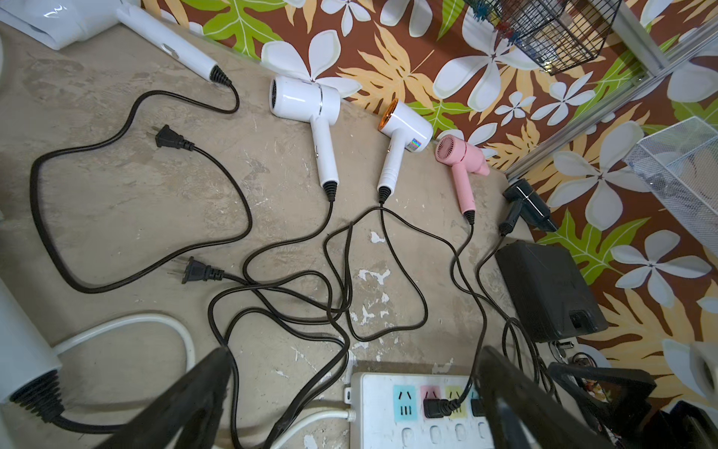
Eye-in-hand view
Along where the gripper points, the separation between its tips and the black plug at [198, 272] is 163 mm.
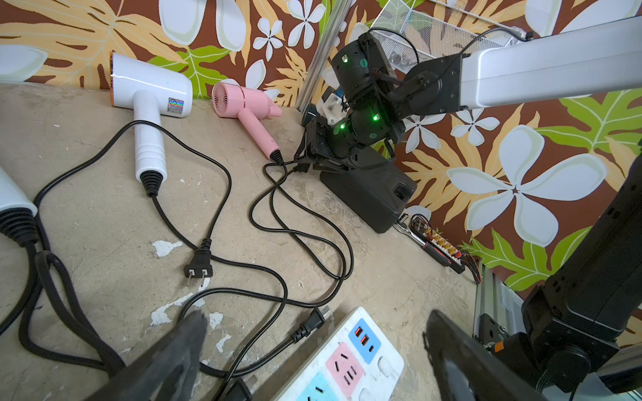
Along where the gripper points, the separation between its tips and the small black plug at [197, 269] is 120 mm.
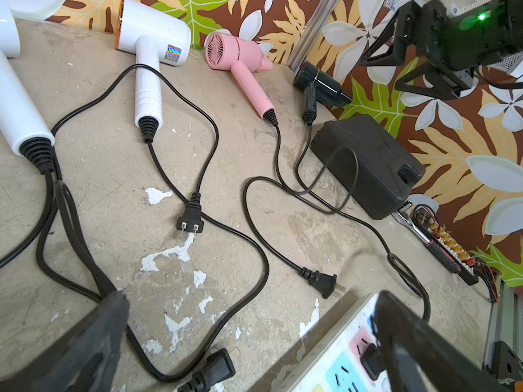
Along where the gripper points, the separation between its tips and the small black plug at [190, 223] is 147 mm.
